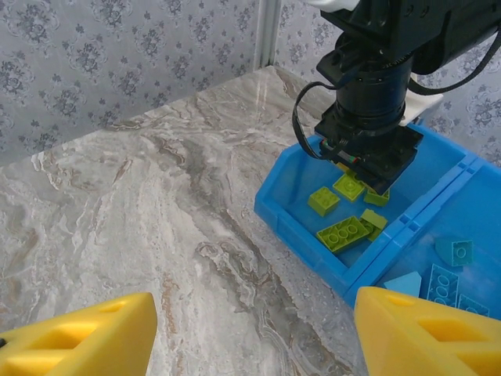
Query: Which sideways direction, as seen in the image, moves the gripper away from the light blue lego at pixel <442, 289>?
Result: left
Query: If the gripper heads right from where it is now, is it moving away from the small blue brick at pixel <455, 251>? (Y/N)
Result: N
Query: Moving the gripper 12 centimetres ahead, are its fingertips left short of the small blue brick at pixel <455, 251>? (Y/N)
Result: Y
